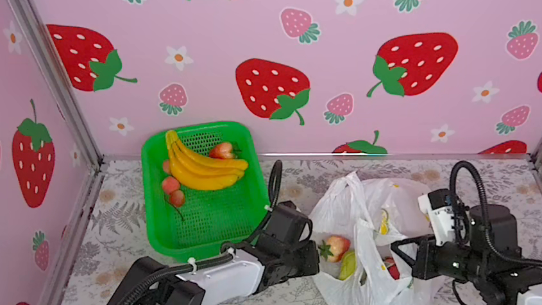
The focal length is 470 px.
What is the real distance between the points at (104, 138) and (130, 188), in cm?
15.5
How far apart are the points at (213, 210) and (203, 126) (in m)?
0.220
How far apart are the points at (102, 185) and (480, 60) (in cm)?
96.3
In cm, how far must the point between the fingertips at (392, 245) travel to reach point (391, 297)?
9.5
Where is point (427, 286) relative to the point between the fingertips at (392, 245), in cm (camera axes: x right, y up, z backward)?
6.6, -7.6, -0.3
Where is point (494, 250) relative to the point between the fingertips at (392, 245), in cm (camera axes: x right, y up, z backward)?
10.6, 1.1, 19.2
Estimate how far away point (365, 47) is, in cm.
103.6
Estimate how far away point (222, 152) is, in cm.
119.2
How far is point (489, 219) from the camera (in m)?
0.671
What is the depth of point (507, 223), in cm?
67.0
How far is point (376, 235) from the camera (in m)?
0.895
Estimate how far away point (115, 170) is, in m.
1.218
